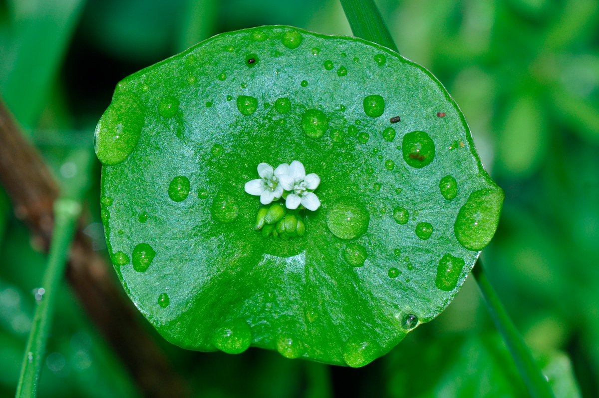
The fused leaf disc is at a depth of eighty-five millimetres.
The camera is separated from the small water droplet located at (478, 218) by eighty-one millimetres.
As far as I can tell, the white flower located at (299, 187) is eighty-five millimetres from the camera.
